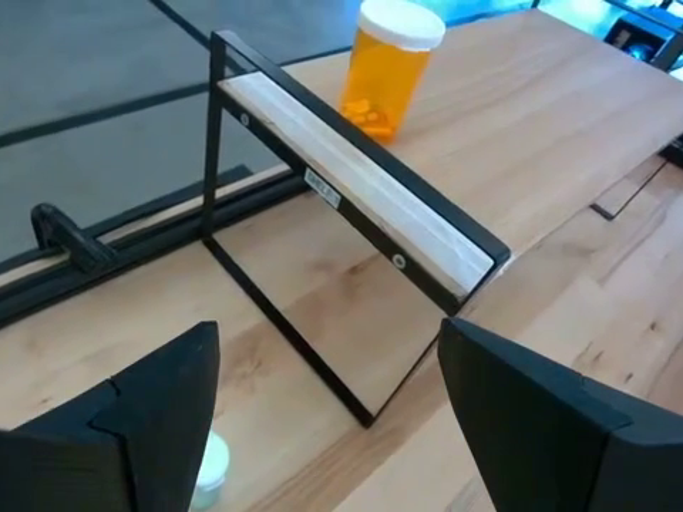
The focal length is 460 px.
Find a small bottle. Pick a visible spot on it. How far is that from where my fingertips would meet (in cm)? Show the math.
Where the fingertips would meet: at (329, 341), depth: about 11.0 cm
Small bottle: at (400, 27), depth: about 22.5 cm
Ahead = object depth - fingertip depth = 22.5 - 11.0 = 11.5 cm
Right of the fingertips: about 4.6 cm
Down from the fingertips: about -13.4 cm
Total distance = sqrt(ahead^2 + right^2 + down^2) = sqrt(11.5^2 + 4.6^2 + (-13.4)^2) = 18.2 cm
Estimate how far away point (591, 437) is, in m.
0.060
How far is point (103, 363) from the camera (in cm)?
31.3
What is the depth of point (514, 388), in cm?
7.6
